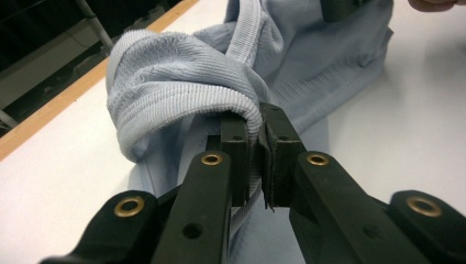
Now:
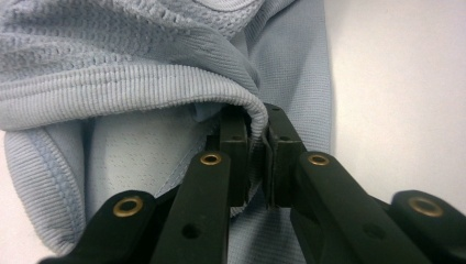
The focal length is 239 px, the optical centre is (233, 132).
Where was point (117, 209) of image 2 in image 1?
on the gripper
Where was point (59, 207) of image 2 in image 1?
hidden
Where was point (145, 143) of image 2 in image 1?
hidden
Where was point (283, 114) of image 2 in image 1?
on the gripper
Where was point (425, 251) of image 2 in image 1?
on the gripper
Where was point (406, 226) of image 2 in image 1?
on the gripper
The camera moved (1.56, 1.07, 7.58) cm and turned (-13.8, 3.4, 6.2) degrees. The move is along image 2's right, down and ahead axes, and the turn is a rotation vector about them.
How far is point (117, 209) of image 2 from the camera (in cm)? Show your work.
Match in image 1: it moves with the camera, so can't triangulate
Depth: about 5.8 cm
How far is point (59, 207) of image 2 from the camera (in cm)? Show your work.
Match in image 1: hidden, so can't triangulate
Depth: about 9.5 cm
